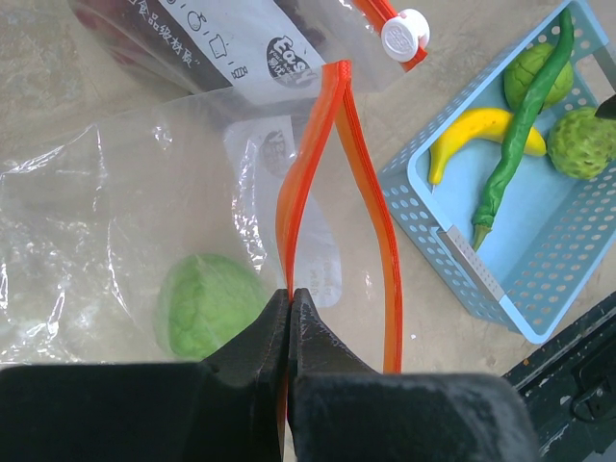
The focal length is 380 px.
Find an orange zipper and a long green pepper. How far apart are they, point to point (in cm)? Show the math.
Orange zipper: pixel (381, 14), depth ≈ 13.6 cm
Long green pepper: pixel (512, 149), depth ≈ 38.2 cm
Offset in the image plane ≈ 18.0 cm
Depth offset = 38.2 - 13.6 = 24.6 cm
Total distance = √(offset in the image plane² + depth offset²) = √(18.0² + 24.6²) = 30.5 cm
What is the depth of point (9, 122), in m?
0.271
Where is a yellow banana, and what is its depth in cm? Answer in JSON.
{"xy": [482, 122], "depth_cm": 37.8}
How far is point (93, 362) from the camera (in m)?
0.282
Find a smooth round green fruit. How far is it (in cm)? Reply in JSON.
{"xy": [521, 72], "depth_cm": 39.3}
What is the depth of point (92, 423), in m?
0.030
